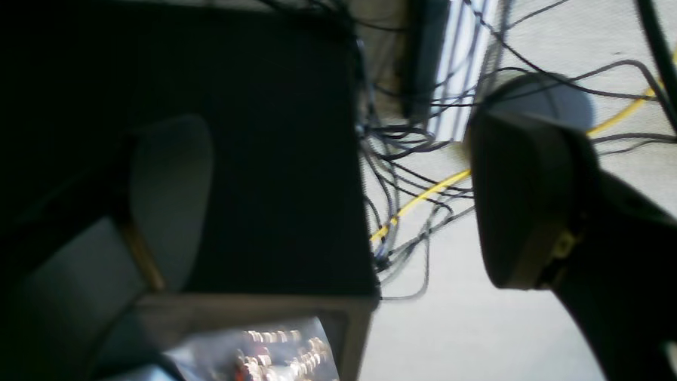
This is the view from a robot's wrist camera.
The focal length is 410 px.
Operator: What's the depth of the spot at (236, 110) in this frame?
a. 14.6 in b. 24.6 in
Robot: a
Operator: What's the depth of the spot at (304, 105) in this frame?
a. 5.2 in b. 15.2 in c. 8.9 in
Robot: b
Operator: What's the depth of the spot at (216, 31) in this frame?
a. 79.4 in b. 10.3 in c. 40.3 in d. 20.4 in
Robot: d
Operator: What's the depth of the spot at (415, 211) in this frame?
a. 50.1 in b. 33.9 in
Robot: b
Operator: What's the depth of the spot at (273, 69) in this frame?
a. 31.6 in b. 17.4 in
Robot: b
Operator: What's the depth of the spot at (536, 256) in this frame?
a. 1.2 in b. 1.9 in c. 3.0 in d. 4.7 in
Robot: c
